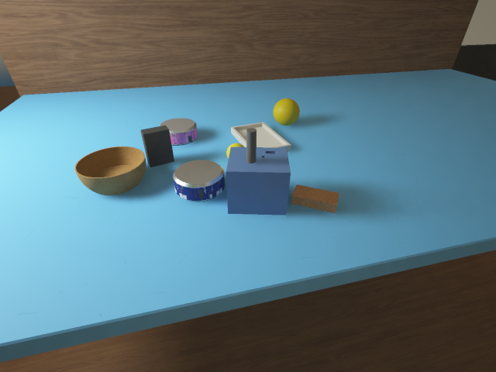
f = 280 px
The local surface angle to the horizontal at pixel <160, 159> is 90 deg.
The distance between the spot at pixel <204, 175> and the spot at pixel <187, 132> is 196 mm.
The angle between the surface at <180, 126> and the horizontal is 1 deg.
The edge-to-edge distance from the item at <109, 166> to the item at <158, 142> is 12 mm.
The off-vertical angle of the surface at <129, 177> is 8 deg.
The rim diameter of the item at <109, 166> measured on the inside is 107 mm.
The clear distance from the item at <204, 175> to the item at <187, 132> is 134 mm.
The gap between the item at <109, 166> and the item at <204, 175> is 55 mm.
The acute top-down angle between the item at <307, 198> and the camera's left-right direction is 21 deg.
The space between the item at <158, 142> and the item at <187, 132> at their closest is 48 mm.
